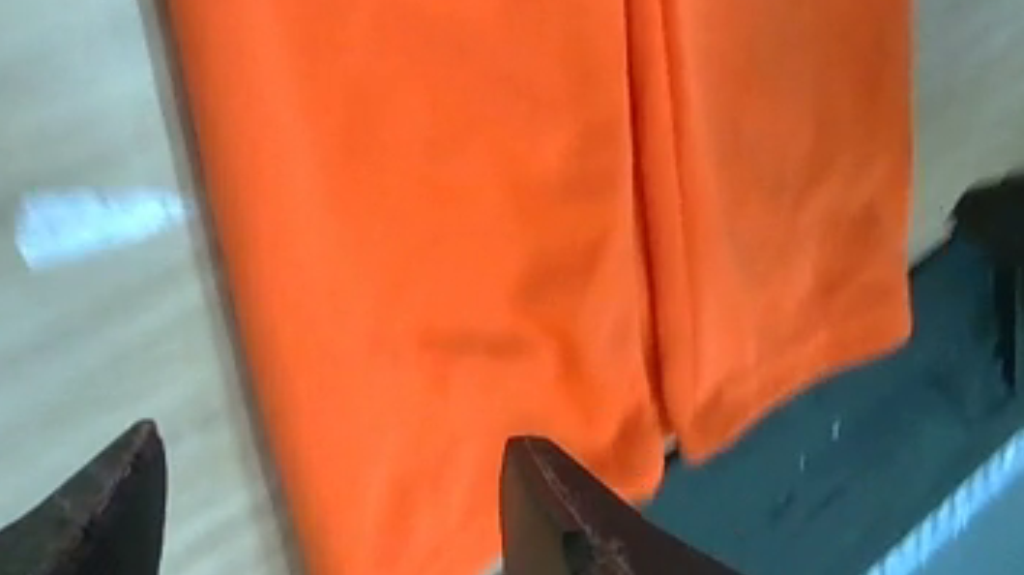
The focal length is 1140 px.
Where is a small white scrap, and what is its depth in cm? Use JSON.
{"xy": [94, 222], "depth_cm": 21.8}
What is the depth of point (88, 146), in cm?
21.3
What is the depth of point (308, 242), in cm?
23.5
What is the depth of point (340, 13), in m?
0.227
